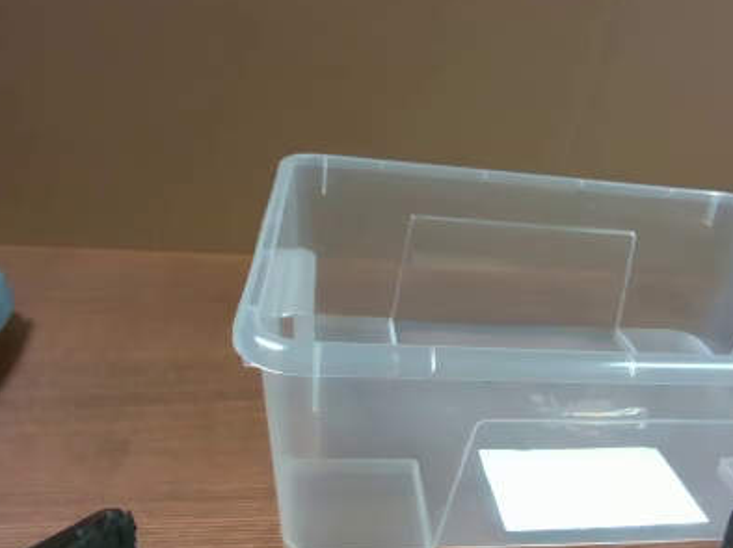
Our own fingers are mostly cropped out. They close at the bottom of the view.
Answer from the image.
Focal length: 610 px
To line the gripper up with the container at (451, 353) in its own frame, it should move 0.3 inches right and 1.5 inches down.
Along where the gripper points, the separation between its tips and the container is 5.1 inches.
